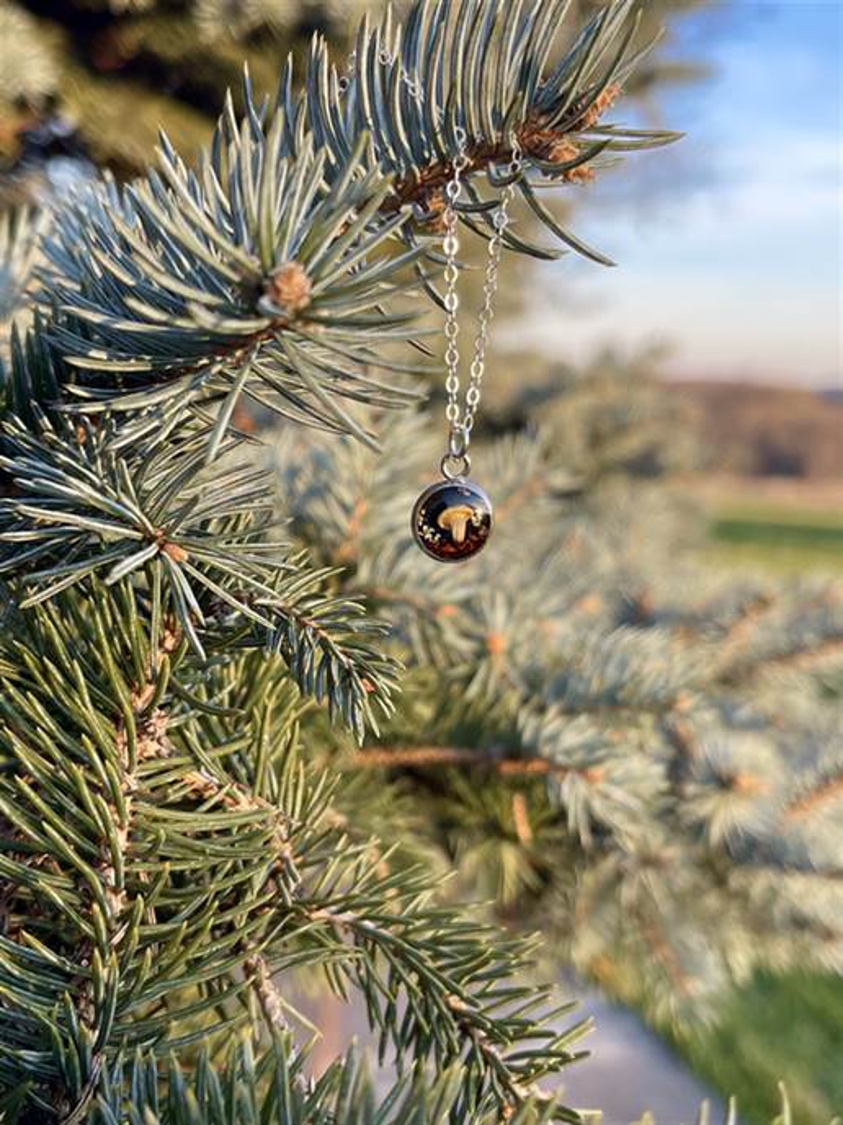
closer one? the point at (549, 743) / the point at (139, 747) the point at (139, 747)
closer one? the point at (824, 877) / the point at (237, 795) the point at (237, 795)
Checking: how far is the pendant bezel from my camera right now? 8.9 in
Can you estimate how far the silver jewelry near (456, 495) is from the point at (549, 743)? 3.0 in
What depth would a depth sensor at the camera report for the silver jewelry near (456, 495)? 8.9 in
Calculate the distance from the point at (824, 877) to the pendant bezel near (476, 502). 6.2 in
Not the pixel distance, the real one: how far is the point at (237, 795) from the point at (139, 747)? 0.7 in
